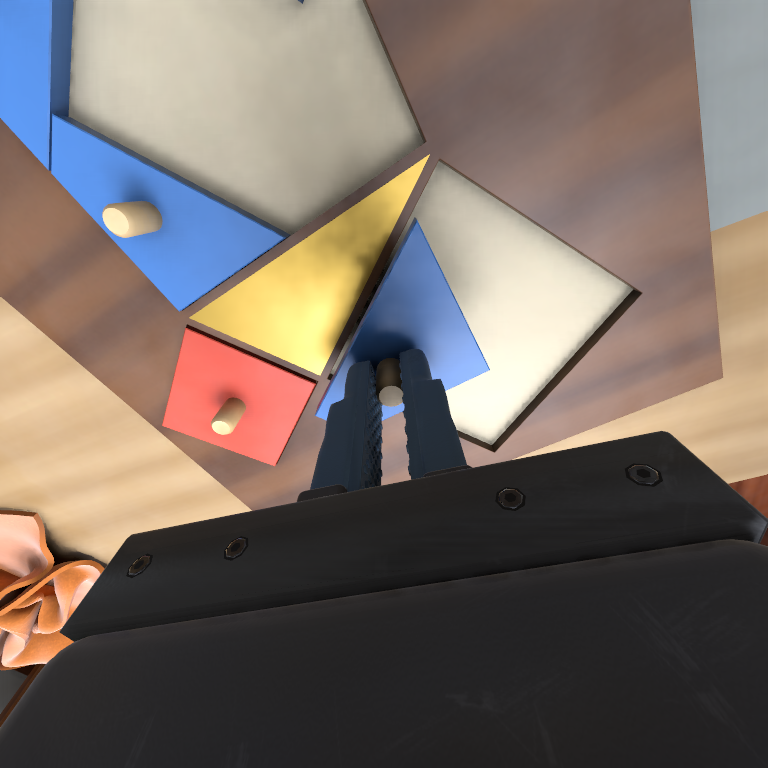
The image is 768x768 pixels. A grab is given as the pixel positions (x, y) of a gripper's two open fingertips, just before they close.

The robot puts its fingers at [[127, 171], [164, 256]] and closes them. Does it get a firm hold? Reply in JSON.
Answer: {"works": true}

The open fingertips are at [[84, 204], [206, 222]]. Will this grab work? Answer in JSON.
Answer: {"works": true}

